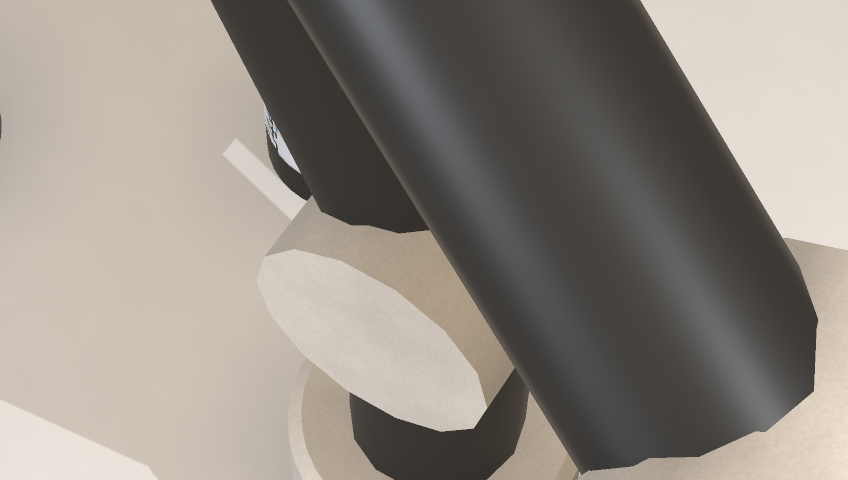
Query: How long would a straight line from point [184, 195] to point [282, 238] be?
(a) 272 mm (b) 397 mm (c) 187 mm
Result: (c) 187 mm
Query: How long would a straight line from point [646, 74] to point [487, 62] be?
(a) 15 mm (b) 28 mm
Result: (b) 28 mm
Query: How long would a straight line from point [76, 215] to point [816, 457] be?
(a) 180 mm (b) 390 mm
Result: (b) 390 mm
